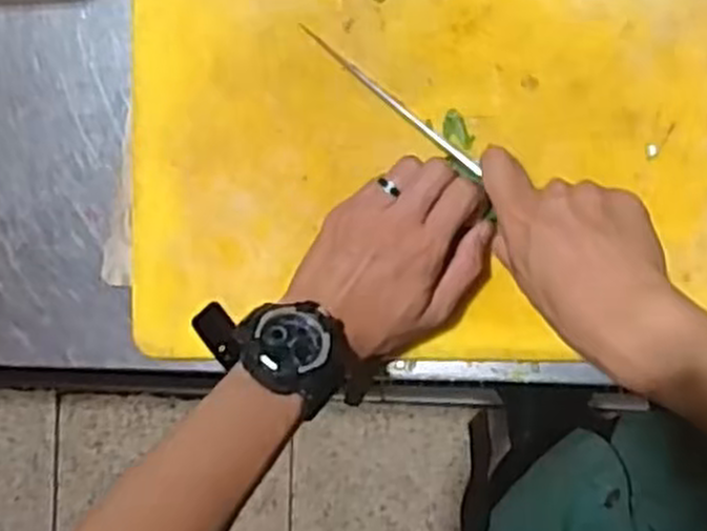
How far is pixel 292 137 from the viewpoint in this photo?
1.801 ft

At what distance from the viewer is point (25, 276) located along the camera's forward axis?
1.991ft

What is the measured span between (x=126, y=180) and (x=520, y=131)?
0.262m

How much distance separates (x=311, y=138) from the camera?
0.546m

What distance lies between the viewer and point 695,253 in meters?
0.506

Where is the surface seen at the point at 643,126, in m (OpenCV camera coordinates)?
(0.181, -0.087, 0.499)

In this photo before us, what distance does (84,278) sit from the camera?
23.62 inches

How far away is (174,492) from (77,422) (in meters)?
1.148

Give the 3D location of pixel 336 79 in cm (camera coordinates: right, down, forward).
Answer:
(-1.0, -12.1, 53.6)

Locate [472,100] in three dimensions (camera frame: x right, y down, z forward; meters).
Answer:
(0.076, -0.106, 0.521)

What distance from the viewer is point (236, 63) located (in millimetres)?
549

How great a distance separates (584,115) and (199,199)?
0.838 ft

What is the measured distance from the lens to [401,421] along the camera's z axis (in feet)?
4.480

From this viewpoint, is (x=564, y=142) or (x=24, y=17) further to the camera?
(x=24, y=17)

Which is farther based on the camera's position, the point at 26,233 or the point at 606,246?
the point at 26,233

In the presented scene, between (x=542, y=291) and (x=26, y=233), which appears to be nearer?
(x=542, y=291)

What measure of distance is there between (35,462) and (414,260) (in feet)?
3.880

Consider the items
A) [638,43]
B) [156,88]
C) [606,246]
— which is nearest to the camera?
[606,246]

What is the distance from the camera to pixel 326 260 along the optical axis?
49.8 centimetres

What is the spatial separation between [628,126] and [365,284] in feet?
0.622

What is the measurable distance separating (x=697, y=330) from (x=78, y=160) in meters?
0.412

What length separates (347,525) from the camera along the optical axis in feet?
4.647

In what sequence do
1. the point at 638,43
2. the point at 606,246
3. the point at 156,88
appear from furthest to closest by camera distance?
1. the point at 156,88
2. the point at 638,43
3. the point at 606,246
